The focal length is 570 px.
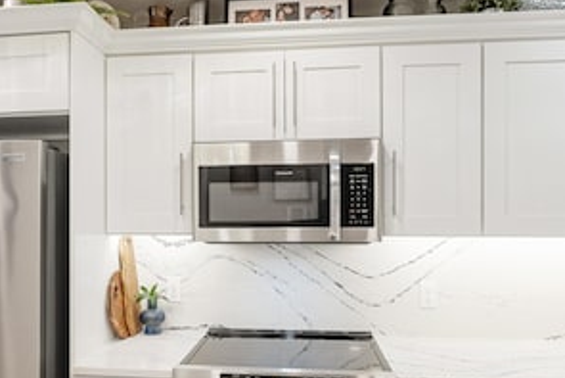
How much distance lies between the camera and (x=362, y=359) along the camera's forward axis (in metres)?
2.24

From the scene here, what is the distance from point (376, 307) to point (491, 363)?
598 millimetres

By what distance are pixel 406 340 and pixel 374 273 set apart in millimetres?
334

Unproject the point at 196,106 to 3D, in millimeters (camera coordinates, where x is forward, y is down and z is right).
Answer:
(2486, -358, -383)

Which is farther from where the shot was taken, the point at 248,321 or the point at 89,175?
the point at 248,321

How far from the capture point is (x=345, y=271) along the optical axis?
107 inches

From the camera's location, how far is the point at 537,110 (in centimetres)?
242

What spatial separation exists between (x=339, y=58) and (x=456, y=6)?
63 cm

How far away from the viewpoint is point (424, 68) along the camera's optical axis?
2.45 m

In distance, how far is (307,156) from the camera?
2.40 metres

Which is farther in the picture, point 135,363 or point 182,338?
point 182,338

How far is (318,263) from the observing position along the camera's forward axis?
274 centimetres

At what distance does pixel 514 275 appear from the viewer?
2676 mm

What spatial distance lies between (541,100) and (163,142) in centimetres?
158

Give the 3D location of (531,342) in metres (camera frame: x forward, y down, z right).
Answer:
(2.63, 0.69, 1.11)

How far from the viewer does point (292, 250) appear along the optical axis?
2.75 m

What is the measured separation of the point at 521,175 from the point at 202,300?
1.53 m

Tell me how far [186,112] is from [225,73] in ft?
0.77

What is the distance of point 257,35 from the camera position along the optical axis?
2449 millimetres

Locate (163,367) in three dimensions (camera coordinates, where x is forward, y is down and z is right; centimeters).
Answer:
(214, 69, -46)
